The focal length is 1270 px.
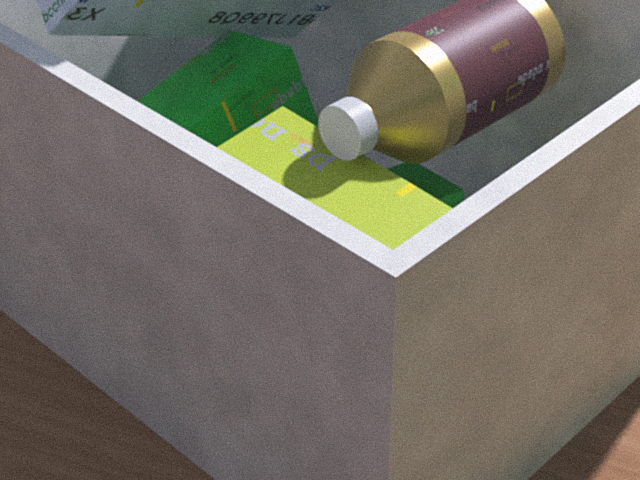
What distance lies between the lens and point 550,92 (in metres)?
0.79

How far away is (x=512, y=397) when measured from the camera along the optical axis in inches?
25.06

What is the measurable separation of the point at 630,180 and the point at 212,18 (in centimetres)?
29.7

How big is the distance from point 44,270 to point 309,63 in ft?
0.97

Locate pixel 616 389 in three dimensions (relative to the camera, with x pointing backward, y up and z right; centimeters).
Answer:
(-74.5, -8.7, 17.3)

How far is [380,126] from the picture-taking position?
2.134 ft

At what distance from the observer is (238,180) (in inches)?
21.63

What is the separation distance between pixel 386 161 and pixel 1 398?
0.33 meters

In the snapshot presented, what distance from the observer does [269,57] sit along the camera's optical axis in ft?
2.55

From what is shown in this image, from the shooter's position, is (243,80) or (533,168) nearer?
(533,168)

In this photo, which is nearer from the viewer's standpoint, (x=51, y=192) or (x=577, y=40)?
(x=51, y=192)

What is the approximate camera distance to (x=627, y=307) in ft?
2.29

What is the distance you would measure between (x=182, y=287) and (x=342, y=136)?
0.367 ft

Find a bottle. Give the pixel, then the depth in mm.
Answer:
(445,79), 651 mm

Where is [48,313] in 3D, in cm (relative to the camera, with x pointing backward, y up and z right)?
(-76.3, -4.4, -16.2)

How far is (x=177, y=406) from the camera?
695 mm

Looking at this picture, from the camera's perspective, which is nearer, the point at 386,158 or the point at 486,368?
the point at 486,368

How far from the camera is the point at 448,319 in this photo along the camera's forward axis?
547 mm
